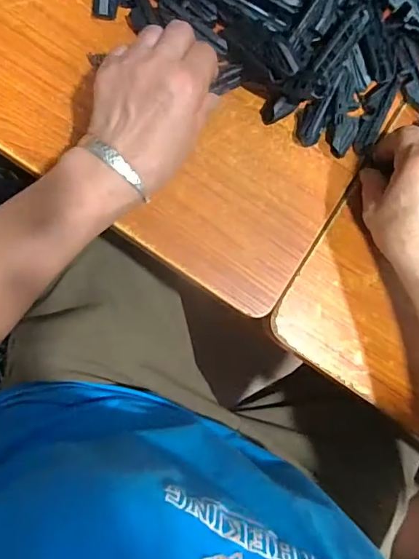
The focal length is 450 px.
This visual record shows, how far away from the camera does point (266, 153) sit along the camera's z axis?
1.293 ft

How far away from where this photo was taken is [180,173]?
15.00 inches

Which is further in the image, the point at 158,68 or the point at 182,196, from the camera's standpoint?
the point at 182,196

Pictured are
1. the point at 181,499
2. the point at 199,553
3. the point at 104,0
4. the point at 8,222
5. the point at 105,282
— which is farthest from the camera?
the point at 105,282

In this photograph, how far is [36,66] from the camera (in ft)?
1.22

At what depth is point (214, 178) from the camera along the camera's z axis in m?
0.39

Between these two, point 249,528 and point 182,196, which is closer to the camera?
point 249,528

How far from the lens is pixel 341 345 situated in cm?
39.1

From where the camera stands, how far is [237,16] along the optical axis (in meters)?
0.38

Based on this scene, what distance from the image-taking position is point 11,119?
36.5 centimetres

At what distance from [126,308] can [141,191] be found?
0.20 meters

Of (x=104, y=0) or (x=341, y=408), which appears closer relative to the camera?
(x=104, y=0)

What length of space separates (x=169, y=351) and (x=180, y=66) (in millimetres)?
298

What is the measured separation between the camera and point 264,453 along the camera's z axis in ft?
1.31

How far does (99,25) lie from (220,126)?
0.14 meters

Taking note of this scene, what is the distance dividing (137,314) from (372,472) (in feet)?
0.95

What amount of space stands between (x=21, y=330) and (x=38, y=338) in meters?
0.02

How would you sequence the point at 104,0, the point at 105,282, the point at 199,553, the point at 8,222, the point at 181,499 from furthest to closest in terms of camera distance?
1. the point at 105,282
2. the point at 104,0
3. the point at 8,222
4. the point at 181,499
5. the point at 199,553

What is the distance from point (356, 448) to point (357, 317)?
0.17m

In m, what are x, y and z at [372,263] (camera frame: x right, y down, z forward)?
(0.140, -0.014, 0.395)

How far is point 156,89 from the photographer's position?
0.954 feet

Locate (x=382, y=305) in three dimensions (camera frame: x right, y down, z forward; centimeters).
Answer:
(14.8, 2.1, 39.7)

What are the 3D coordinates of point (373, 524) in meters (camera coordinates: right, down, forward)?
(0.163, 0.243, 0.472)
